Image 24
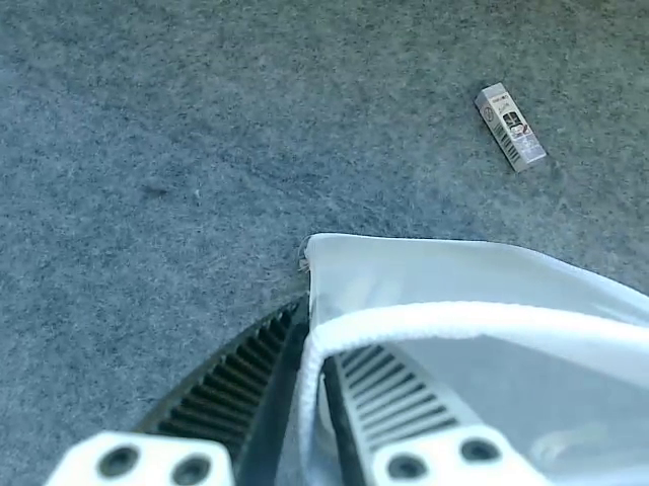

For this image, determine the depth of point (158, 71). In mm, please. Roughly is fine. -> approx. 324 mm
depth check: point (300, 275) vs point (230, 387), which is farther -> point (300, 275)
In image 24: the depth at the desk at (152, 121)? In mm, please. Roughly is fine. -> approx. 313 mm
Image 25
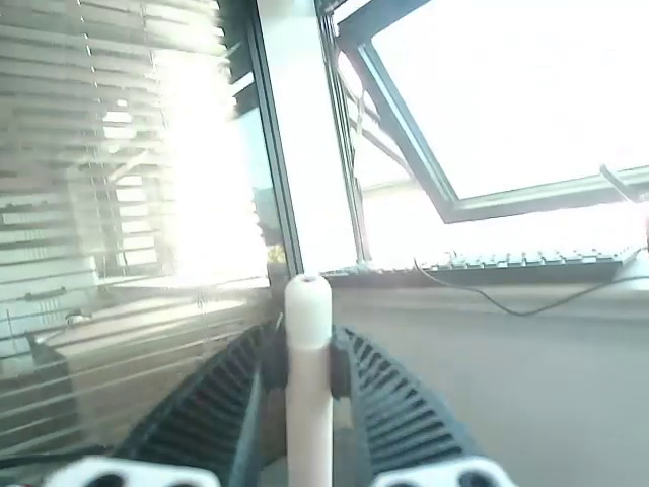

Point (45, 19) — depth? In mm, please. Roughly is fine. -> approx. 654 mm
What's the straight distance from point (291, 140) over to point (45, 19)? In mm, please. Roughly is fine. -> approx. 426 mm
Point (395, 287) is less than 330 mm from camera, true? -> no
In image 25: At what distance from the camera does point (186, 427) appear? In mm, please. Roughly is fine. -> approx. 87 mm
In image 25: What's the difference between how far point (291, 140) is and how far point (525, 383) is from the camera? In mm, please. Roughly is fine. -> approx. 330 mm
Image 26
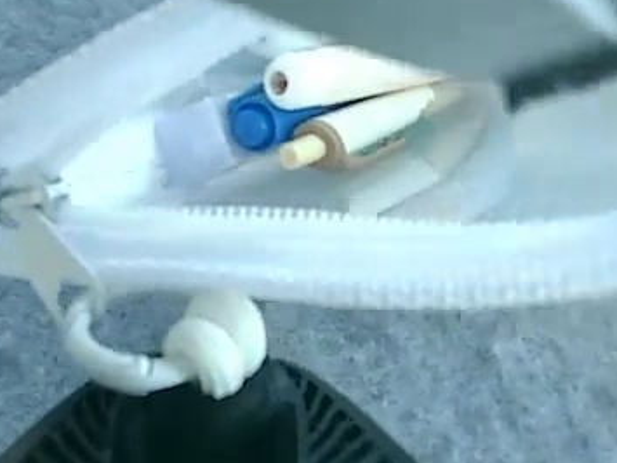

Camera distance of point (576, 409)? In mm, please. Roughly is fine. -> approx. 252 mm
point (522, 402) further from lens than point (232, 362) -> yes
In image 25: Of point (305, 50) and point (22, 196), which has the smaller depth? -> point (22, 196)
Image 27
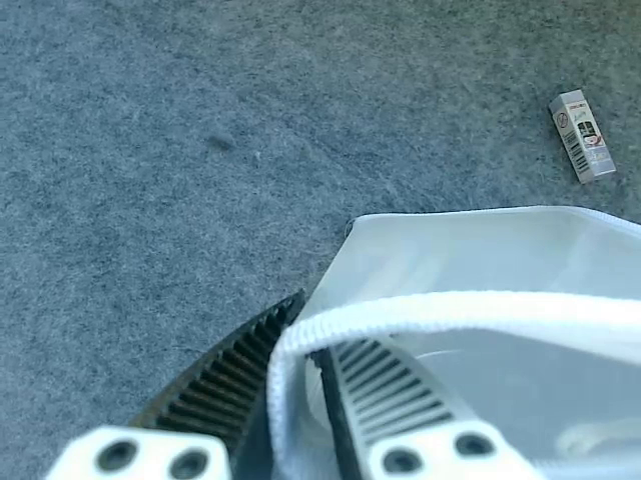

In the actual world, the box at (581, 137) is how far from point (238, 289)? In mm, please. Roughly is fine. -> approx. 233 mm
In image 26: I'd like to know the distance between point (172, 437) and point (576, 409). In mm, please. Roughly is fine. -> approx. 175 mm
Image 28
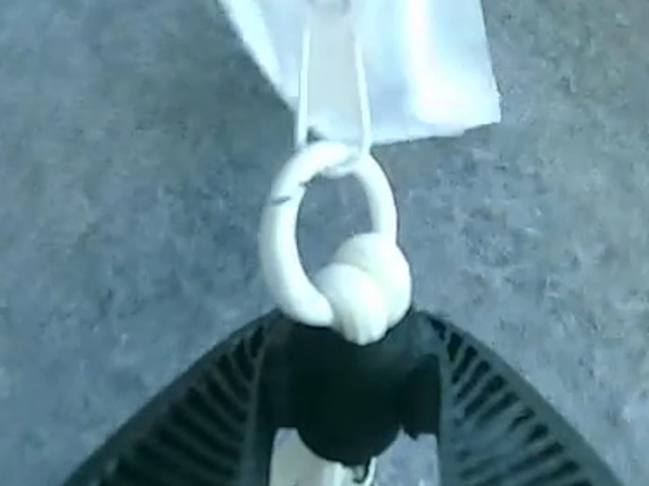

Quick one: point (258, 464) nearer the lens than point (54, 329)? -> yes
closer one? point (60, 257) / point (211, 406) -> point (211, 406)
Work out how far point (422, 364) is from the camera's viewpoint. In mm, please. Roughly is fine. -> approx. 114 mm
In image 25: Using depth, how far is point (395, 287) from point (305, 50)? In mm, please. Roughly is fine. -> approx. 530 mm
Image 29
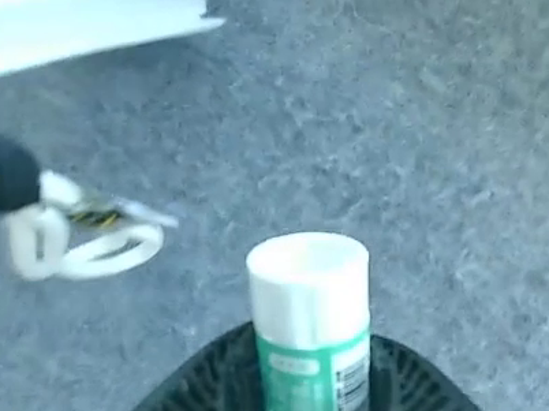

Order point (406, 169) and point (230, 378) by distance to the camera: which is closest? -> point (230, 378)
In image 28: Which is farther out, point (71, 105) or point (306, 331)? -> point (71, 105)
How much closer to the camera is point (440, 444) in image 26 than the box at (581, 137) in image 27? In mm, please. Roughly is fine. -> 51 mm
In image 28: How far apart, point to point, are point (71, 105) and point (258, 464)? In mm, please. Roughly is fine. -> approx. 178 mm
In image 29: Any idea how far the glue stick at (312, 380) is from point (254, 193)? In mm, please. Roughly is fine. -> approx. 183 mm
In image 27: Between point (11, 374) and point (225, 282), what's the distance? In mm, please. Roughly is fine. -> approx. 131 mm
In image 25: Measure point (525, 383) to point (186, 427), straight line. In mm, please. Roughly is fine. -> approx. 559 mm
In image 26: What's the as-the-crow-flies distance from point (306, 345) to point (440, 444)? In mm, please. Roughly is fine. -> approx. 48 mm
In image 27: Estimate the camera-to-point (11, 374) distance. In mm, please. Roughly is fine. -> approx. 260 mm
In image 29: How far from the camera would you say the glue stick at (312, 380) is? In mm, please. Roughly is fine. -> approx. 112 mm
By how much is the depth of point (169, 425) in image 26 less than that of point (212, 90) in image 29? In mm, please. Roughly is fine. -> 184 mm
